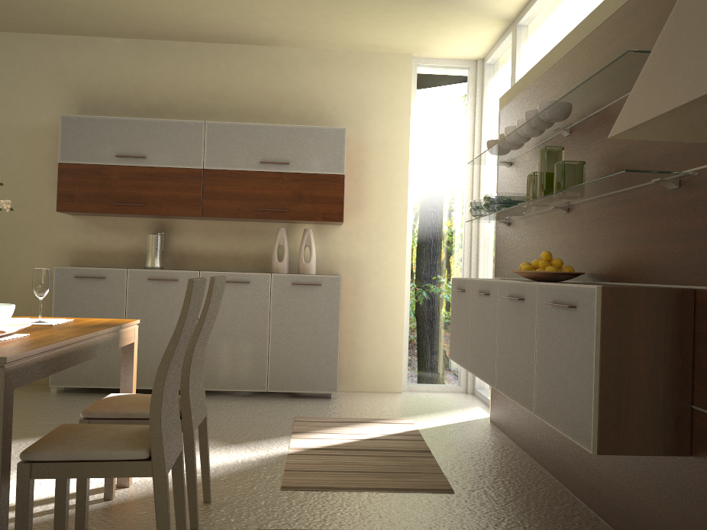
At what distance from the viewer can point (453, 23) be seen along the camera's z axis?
5.21 metres

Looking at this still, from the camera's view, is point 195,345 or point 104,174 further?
point 104,174

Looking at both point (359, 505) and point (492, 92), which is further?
point (492, 92)

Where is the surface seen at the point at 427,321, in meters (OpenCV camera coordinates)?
(0.66, 0.51, 6.08)

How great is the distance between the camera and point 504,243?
4680 millimetres

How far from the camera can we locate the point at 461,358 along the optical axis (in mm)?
4338

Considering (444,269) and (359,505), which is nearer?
(359,505)

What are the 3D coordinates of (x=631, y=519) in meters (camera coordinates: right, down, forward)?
(1.11, 1.02, 2.70)

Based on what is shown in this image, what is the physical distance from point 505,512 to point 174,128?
3.95 metres

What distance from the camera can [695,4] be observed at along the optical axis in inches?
62.2

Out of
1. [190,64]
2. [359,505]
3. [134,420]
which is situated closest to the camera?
[134,420]

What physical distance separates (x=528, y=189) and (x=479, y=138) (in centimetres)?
266

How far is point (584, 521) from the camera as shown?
9.71 feet

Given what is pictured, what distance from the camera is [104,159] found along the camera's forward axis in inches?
216

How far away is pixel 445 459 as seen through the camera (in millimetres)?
3876

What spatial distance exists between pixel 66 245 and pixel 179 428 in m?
3.88

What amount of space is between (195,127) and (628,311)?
4129 millimetres

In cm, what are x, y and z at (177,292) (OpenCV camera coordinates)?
(-143, 23, 550)

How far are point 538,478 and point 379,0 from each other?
336cm

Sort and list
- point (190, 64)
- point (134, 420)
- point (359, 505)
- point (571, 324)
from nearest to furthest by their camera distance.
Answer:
point (571, 324) → point (134, 420) → point (359, 505) → point (190, 64)

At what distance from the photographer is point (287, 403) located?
5334 mm

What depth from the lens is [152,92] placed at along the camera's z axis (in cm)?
584

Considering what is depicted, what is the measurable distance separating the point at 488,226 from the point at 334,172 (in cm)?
139
